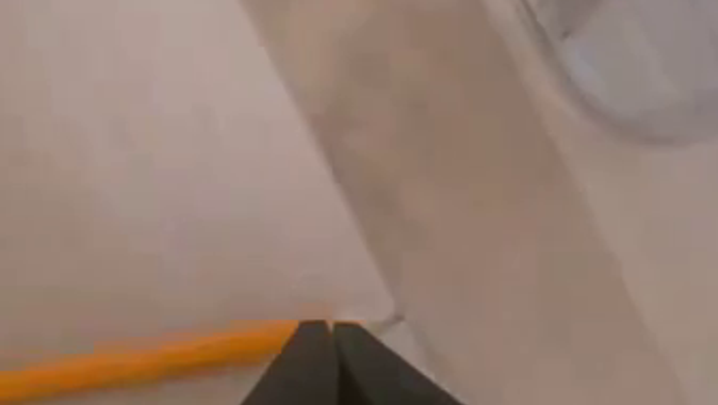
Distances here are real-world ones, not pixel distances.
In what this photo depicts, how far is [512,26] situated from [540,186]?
0.118ft

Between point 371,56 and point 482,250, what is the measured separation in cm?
4.8

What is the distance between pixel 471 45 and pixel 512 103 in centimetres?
1.5

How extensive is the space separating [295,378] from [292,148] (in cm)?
7.1

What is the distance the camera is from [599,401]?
0.152 meters

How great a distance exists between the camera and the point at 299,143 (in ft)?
0.482

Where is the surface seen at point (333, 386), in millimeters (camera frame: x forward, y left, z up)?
(84, 3, -23)

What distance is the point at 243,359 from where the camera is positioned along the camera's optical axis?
0.137 meters

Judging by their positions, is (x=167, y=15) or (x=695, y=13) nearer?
(x=167, y=15)

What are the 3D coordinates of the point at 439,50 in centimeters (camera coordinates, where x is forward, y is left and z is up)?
(15.7, -1.7, 3.3)

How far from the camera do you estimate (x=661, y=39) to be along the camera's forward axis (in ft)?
0.553

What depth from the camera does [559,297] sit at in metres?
0.154

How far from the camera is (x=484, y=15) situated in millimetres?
161

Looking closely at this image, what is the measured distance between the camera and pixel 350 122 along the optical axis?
5.91 inches

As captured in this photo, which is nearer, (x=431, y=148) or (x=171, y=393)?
(x=171, y=393)

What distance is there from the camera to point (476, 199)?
0.503 feet

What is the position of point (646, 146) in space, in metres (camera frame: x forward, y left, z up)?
(0.164, -0.062, 0.012)

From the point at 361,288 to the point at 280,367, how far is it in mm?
58

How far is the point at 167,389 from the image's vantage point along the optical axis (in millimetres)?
133

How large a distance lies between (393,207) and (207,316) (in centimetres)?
4.5

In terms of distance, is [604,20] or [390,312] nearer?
[390,312]
